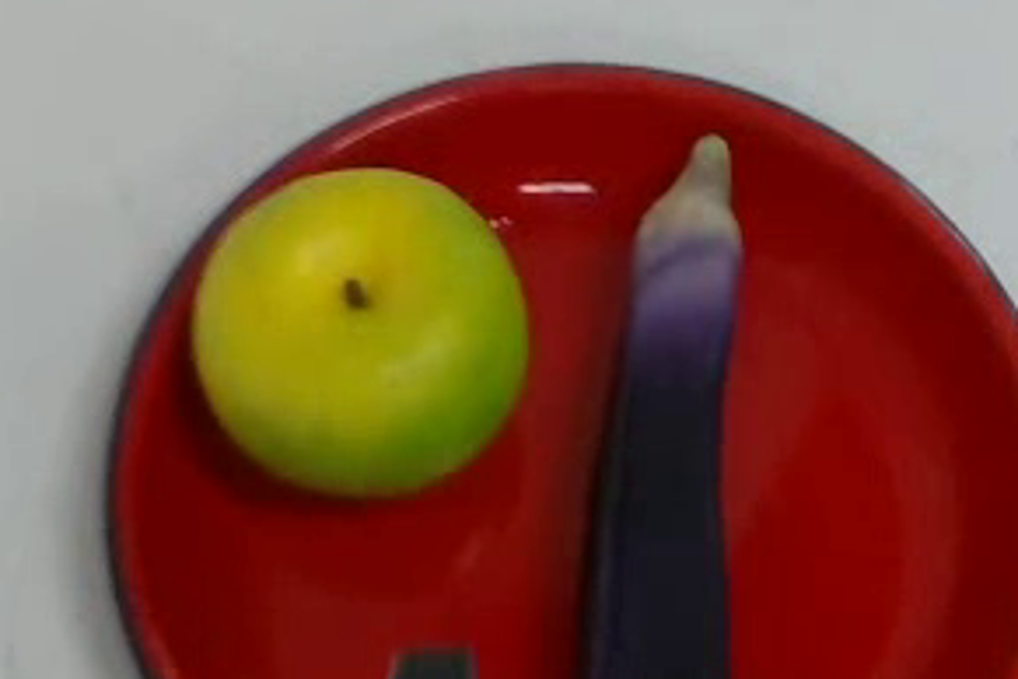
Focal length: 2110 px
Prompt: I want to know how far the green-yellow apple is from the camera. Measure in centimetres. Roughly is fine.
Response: 50 cm

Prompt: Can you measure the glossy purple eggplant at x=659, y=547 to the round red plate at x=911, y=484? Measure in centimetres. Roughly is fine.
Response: 9 cm

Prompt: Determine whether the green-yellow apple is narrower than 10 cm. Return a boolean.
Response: true

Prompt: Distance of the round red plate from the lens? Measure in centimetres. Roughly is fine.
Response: 56 cm

